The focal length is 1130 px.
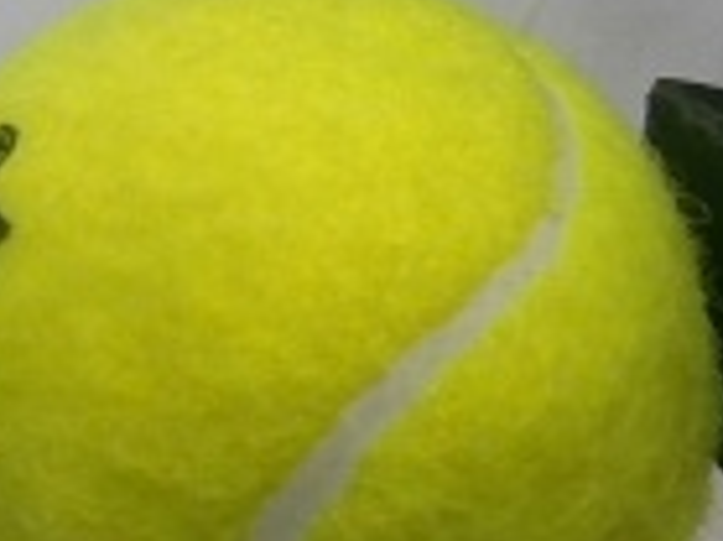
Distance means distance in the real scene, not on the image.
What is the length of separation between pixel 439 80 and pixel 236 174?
17 mm

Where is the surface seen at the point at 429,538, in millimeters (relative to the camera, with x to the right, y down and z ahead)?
(4, 17, 72)

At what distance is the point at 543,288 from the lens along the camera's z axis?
75 mm

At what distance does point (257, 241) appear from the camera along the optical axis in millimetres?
70

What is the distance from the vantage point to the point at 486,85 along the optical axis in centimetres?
8.2

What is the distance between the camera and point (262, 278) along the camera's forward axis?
70mm

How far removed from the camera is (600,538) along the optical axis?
7.8 centimetres

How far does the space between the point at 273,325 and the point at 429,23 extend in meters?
0.028

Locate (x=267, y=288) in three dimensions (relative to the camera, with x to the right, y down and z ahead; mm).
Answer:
(-6, 1, 69)

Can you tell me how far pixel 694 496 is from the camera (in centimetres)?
8.6

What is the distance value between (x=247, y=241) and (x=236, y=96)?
1.1cm

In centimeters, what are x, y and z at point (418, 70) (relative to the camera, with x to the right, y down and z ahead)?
(0.4, -1.4, 8.0)

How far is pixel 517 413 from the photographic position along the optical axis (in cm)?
7.2

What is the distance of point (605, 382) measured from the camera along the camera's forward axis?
0.250ft

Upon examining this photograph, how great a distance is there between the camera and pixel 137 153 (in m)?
0.073

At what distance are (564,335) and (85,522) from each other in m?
0.033
